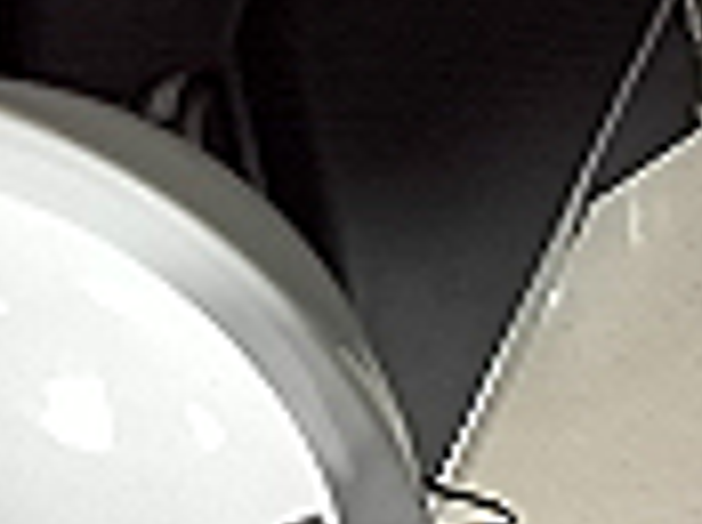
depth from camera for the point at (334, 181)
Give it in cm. 41.3cm
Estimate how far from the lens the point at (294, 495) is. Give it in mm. 146mm
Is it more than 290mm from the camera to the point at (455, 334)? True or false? True
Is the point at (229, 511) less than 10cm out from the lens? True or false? False
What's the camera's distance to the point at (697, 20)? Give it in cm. 37.8cm
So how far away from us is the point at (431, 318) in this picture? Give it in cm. 40.5cm
